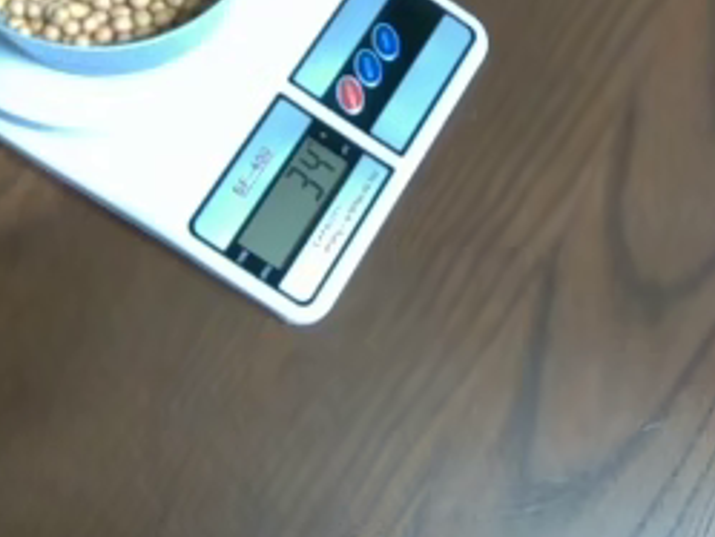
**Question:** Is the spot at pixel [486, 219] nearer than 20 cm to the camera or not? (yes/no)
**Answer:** no

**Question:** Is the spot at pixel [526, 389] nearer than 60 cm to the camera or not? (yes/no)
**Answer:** yes

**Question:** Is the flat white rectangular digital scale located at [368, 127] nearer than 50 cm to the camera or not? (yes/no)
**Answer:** yes

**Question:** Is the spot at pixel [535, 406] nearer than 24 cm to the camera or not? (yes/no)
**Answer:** no

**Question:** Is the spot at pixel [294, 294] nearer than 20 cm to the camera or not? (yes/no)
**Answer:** no

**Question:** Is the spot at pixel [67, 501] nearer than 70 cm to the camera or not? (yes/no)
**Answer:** yes

